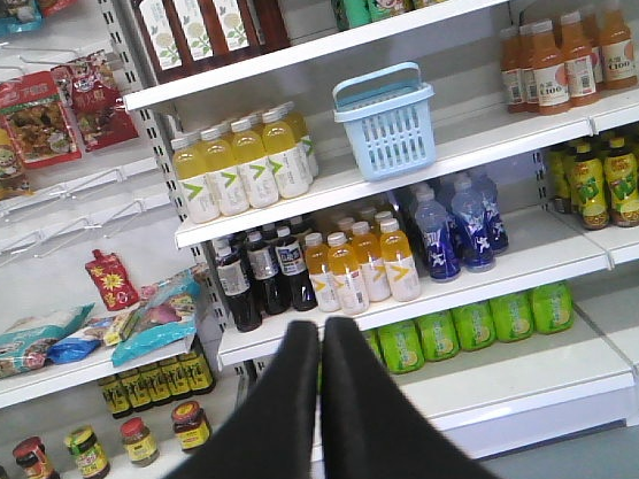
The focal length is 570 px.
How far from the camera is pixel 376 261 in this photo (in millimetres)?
1260

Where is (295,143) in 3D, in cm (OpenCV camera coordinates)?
(-5.1, -20.4, 119.6)

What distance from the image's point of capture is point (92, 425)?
5.401ft

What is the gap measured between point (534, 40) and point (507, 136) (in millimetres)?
219

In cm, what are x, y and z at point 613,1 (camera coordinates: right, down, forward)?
(64.5, -52.3, 123.8)

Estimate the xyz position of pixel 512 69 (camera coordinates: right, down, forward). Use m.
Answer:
(0.447, -0.396, 1.315)

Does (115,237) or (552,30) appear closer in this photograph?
(552,30)

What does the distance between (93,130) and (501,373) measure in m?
1.15

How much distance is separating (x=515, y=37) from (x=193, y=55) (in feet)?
2.38

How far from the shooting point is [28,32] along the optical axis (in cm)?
138.0

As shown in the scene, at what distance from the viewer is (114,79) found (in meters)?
1.35

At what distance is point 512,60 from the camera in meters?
1.31

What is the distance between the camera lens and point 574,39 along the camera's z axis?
1195mm

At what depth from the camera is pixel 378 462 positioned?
70 mm

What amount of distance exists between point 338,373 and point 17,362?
4.714 feet

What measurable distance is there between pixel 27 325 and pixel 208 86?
2.815ft

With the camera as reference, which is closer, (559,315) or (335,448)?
(335,448)

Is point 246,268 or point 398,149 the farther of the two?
point 246,268

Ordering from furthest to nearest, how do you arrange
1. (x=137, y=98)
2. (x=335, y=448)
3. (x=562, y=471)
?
1. (x=562, y=471)
2. (x=137, y=98)
3. (x=335, y=448)

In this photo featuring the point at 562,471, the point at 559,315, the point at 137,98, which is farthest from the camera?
the point at 559,315

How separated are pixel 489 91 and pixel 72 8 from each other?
1046 millimetres

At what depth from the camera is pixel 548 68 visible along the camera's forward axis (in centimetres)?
119.5

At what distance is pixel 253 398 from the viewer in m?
0.09
